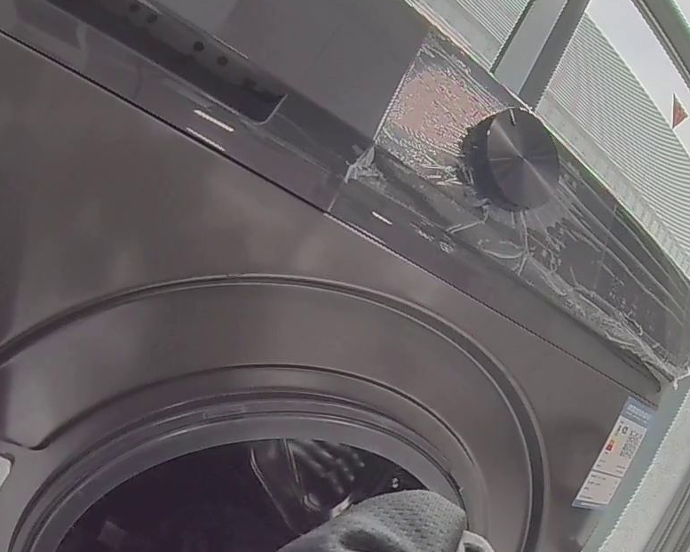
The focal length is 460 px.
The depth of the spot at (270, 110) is 20.5 centimeters.
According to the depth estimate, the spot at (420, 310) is 25.6 centimeters from the camera.
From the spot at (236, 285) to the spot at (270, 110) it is 8.3 centimeters.
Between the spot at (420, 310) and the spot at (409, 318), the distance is 0.8 centimeters.
